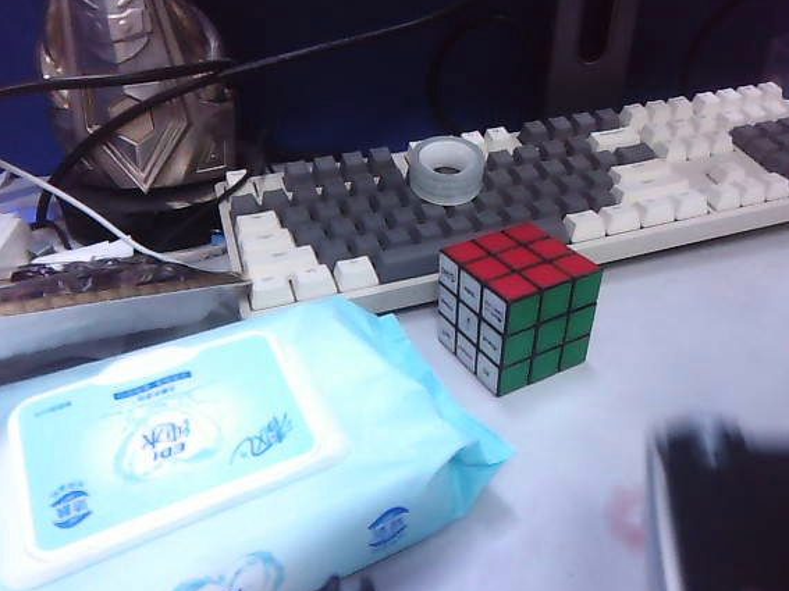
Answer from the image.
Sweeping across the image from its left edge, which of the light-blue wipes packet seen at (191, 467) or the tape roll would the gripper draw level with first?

The light-blue wipes packet

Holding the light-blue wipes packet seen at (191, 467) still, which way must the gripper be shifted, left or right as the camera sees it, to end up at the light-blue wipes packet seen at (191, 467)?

Left

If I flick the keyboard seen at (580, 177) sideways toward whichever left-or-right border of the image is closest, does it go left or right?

Right

